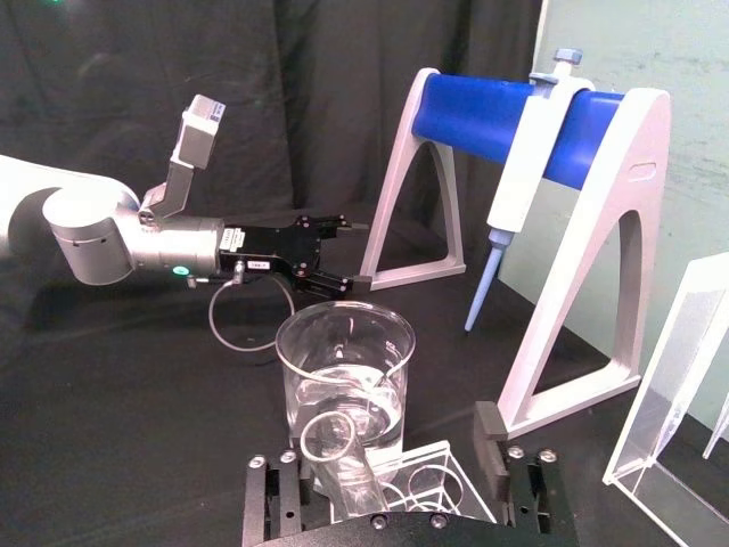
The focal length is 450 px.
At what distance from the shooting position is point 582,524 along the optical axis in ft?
1.030

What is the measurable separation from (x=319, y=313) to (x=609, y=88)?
696mm

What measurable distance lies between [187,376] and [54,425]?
0.377 ft

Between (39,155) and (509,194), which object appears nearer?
(509,194)

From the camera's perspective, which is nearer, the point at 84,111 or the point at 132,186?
the point at 84,111

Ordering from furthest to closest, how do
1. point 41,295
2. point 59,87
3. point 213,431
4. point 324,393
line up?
point 59,87 → point 41,295 → point 213,431 → point 324,393

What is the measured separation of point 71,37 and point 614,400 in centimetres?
87.2

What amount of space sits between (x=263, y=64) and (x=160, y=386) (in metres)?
0.574

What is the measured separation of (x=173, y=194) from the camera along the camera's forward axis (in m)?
0.381

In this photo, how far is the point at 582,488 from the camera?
0.340 meters

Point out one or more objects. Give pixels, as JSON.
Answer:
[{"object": "tube", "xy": [336, 450]}, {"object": "beaker", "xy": [345, 376]}]

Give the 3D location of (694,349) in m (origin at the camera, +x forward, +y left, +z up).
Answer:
(0.283, -0.210, -0.048)

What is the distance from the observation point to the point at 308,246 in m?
0.448

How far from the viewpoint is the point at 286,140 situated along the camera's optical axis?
2.758 feet

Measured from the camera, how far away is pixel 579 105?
332 millimetres

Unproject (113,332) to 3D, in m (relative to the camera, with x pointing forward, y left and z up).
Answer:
(0.509, 0.286, -0.066)

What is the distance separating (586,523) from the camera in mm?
315

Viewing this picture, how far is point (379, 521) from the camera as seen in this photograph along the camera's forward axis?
0.099m
